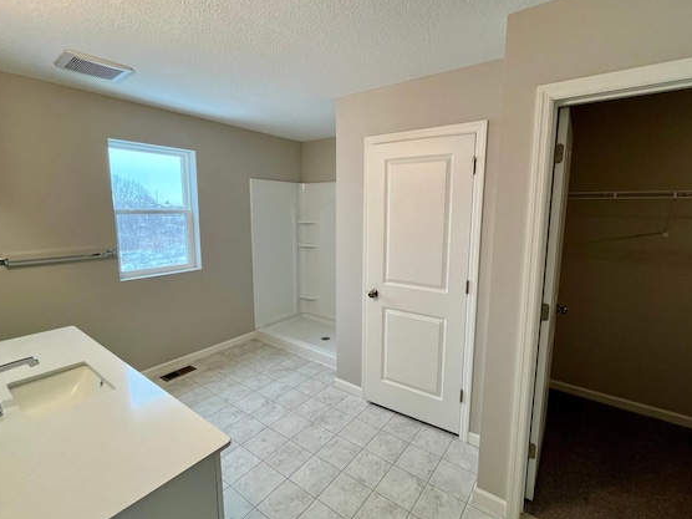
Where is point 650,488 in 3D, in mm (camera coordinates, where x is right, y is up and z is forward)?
(1643, -1230, 1654)

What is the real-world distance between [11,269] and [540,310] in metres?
3.13

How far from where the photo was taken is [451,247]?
1.95 meters

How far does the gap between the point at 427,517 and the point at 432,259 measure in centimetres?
136

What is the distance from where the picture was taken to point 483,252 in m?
1.85

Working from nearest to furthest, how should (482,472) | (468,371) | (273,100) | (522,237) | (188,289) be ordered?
(522,237) < (482,472) < (468,371) < (273,100) < (188,289)

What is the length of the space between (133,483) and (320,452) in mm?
1356

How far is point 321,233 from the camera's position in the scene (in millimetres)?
3917

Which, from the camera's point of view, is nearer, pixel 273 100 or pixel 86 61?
pixel 86 61

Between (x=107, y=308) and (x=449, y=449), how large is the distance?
2.73 meters

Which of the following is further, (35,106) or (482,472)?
(35,106)

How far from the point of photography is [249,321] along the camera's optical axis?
3.66 metres

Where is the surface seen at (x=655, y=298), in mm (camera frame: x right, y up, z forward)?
(2177, -268, 2123)

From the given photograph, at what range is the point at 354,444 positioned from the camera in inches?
80.7

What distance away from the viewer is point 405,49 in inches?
63.8

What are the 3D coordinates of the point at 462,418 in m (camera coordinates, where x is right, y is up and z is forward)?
(0.77, -1.04, 2.06)

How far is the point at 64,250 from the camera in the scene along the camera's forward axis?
7.64 feet

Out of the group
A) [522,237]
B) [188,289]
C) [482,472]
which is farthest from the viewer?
[188,289]

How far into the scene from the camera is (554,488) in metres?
1.68

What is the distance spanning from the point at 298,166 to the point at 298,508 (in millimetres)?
3395

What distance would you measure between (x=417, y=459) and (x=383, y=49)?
235 cm

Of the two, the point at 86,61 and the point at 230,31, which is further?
the point at 86,61

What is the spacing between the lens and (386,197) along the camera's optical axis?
2159mm
